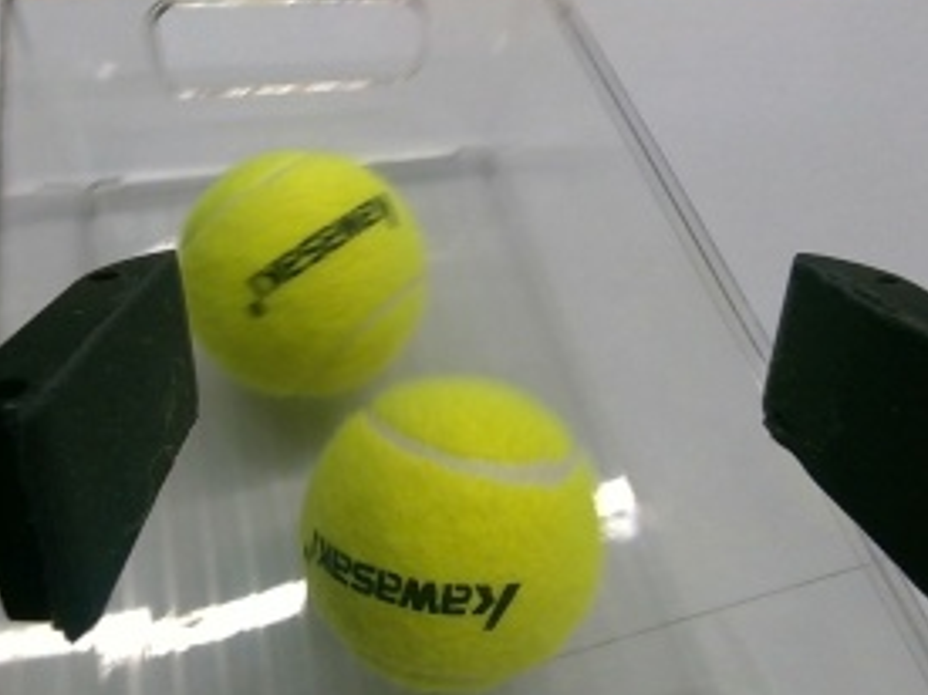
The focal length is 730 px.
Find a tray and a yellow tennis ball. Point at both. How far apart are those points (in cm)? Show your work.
Tray: at (750, 652), depth ≈ 19.9 cm
Yellow tennis ball: at (302, 247), depth ≈ 16.7 cm
Gap across the image ≈ 15.7 cm
Depth gap = 19.9 − 16.7 = 3.2 cm
Total distance = √(gap across the image² + depth gap²) = √(15.7² + 3.2²) = 16.0 cm
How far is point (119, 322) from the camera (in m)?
0.08
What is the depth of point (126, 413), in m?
0.08
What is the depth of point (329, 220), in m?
0.17
